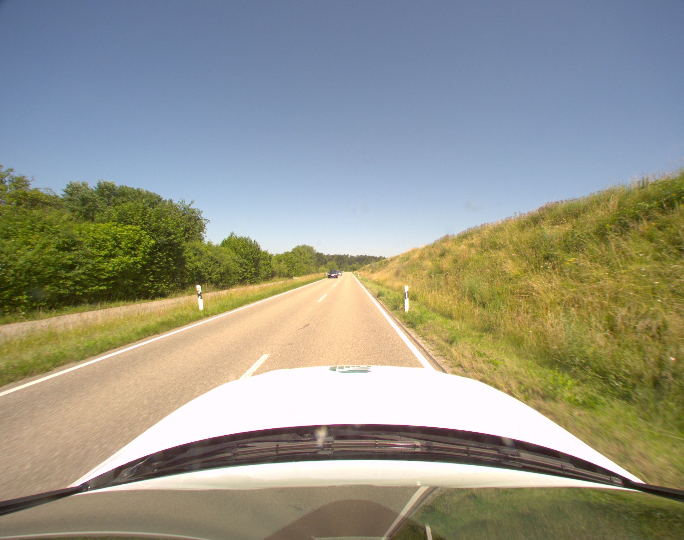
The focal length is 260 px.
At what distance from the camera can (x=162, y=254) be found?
54.3 ft

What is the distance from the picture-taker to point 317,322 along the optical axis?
7473 mm

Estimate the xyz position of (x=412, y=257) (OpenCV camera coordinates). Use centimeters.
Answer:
(836, -133, 3243)

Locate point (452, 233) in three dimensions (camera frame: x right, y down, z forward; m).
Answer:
(11.06, -3.59, 26.75)

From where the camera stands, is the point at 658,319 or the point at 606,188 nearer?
the point at 658,319

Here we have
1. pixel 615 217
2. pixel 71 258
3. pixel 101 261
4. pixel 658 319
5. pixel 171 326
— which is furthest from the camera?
pixel 101 261

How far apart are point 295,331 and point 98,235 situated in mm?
13402

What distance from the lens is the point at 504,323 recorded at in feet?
20.1

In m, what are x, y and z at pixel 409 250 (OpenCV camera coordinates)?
(10.46, -2.93, 43.01)

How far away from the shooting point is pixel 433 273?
14.3 meters

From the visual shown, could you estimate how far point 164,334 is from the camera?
6172mm

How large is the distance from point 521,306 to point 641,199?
722 centimetres

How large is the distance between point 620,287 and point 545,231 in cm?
696

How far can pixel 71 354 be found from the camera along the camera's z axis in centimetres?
440

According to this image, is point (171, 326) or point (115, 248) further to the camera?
point (115, 248)

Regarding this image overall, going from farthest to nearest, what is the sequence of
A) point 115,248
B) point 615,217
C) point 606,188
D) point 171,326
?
point 115,248
point 606,188
point 615,217
point 171,326

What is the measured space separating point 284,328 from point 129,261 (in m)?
13.0

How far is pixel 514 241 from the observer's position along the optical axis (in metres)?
13.2

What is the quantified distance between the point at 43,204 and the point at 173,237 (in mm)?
11679

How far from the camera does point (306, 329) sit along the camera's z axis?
6.65 meters

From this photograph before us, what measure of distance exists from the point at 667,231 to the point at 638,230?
0.52m

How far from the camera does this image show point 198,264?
20954 millimetres

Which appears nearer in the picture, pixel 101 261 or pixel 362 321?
pixel 362 321
